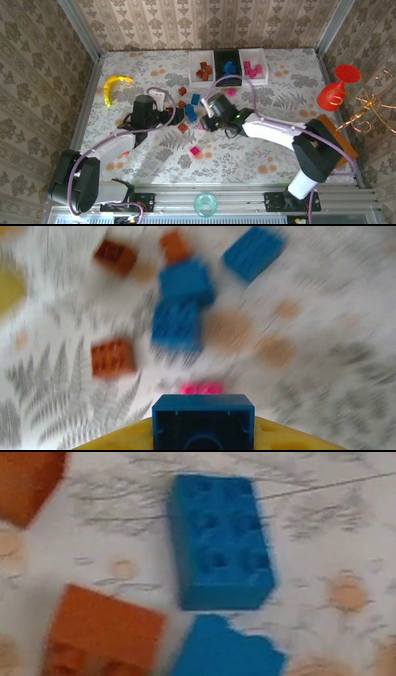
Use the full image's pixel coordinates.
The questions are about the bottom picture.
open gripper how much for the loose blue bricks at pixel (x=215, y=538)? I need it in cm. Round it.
3
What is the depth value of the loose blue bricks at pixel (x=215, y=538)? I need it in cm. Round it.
24
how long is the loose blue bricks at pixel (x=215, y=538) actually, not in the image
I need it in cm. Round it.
5
